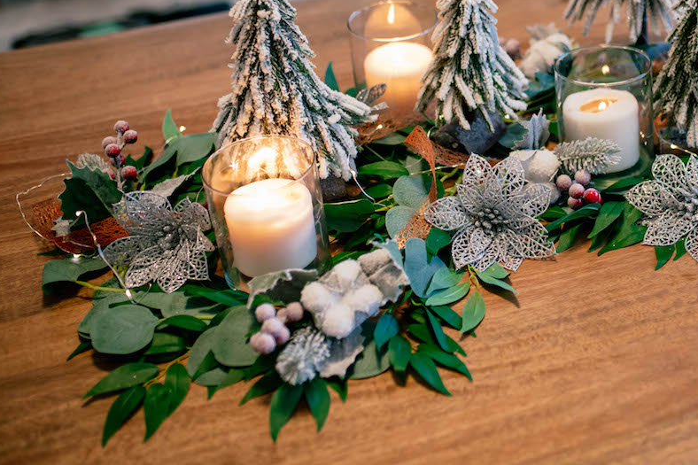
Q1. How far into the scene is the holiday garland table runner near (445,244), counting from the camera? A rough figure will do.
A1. 42 inches

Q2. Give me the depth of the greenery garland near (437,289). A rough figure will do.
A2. 41 inches

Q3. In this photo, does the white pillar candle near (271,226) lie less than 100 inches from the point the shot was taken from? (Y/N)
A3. Y

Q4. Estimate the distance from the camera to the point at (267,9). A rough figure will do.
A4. 42 inches

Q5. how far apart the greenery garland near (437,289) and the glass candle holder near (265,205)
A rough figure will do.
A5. 6 inches

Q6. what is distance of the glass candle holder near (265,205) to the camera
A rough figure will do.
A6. 40 inches

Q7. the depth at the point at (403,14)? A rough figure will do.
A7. 48 inches

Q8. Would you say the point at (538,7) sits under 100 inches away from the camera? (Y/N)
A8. Y

